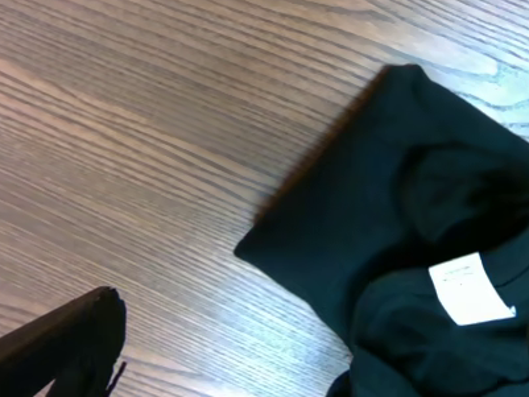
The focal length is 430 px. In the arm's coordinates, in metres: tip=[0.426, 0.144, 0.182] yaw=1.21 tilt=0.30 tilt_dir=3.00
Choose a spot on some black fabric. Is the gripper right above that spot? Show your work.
Black fabric: pixel (426, 190)
Where the gripper would land: (348, 169)
Error right in the image ≈ 0.048 m
Error up in the image ≈ -0.011 m
Image right, in the arm's axes = (cos(yaw), sin(yaw)) = (cos(1.21), sin(1.21)) = (0.353, 0.936)
Image up, in the arm's axes = (-sin(yaw), cos(yaw)) = (-0.936, 0.353)
Move = error right × image right + error up × image up = 0.048 × (0.353, 0.936) + (-0.011) × (-0.936, 0.353) = (0.027, 0.041) m
New position = tip + move = (0.426, 0.144) + (0.027, 0.041) = (0.453, 0.185) m
Length of the move = √(0.027² + 0.041²) = 0.049 m
Lined up (within 0.02 m)? 0.049 ≥ 0.02, so no
